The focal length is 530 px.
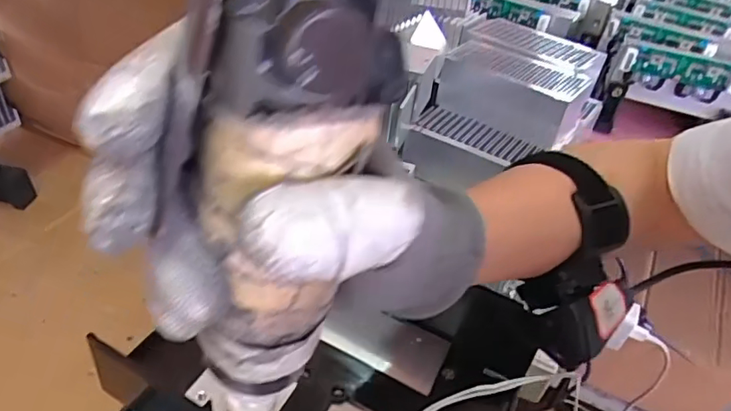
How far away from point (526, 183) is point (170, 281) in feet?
0.630

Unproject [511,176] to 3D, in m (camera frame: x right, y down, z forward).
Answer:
(0.074, -0.015, 0.288)

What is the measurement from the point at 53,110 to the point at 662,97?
0.630m

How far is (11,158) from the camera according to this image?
0.502 metres

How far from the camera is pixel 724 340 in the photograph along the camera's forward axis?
2.450ft

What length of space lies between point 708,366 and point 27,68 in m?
0.877

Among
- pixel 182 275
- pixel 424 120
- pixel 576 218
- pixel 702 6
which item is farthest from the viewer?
pixel 702 6

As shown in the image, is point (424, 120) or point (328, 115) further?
point (424, 120)

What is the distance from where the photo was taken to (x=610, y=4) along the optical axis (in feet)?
2.317

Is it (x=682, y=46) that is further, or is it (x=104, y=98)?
(x=682, y=46)

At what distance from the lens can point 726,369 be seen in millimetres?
735

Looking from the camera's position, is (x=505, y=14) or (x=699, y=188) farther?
(x=505, y=14)

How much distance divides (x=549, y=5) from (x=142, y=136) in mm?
665

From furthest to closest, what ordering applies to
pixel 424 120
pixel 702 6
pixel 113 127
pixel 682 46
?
pixel 702 6 → pixel 682 46 → pixel 424 120 → pixel 113 127

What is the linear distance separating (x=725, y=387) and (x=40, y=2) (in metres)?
0.889

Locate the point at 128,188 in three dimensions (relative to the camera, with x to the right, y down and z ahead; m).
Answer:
(-0.054, -0.004, 0.115)

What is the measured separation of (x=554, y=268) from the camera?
28.6 cm

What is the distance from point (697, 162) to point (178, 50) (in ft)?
0.912

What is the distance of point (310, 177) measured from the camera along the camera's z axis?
0.394ft

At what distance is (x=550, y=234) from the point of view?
271 millimetres

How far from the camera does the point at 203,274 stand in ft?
0.425

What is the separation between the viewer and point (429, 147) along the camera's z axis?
494 mm

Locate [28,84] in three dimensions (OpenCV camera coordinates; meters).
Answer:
(-0.342, -0.123, 0.503)
